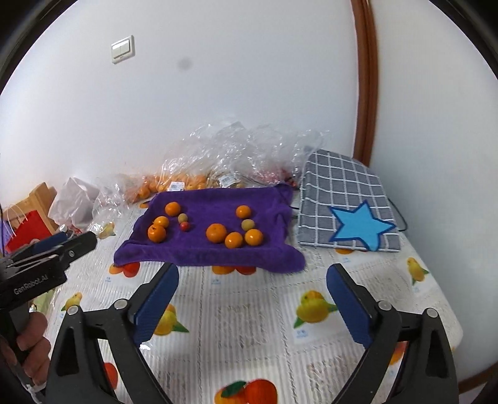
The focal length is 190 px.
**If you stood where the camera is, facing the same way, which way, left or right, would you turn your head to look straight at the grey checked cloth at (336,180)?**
right

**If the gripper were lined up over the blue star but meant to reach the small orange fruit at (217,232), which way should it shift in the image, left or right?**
left

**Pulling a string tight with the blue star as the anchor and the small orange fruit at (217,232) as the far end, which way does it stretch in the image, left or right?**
left

